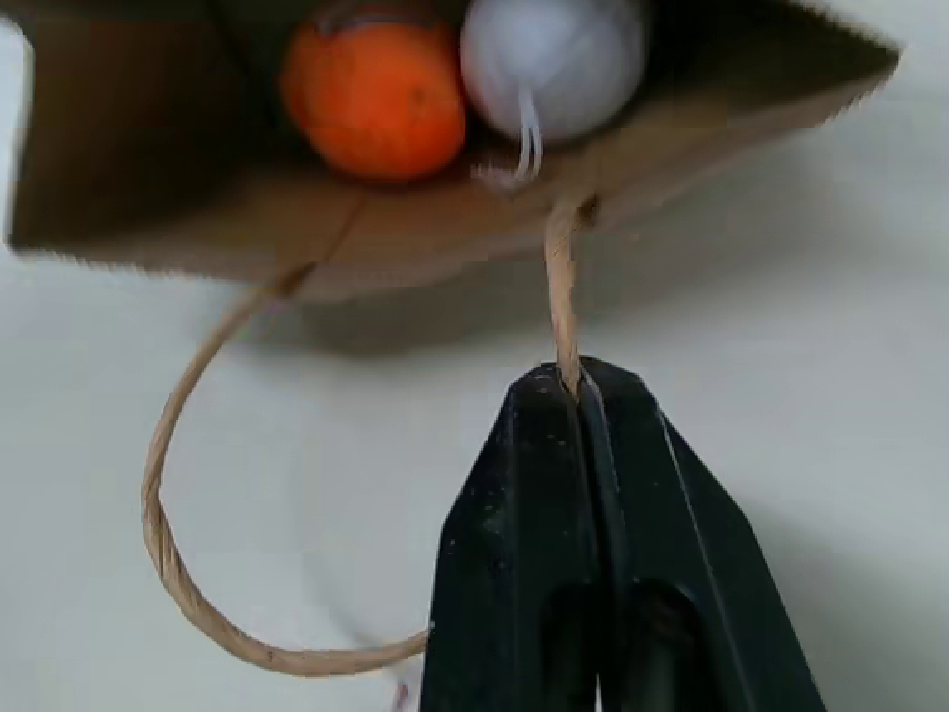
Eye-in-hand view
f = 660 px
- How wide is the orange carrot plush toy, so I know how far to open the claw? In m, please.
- 0.057 metres
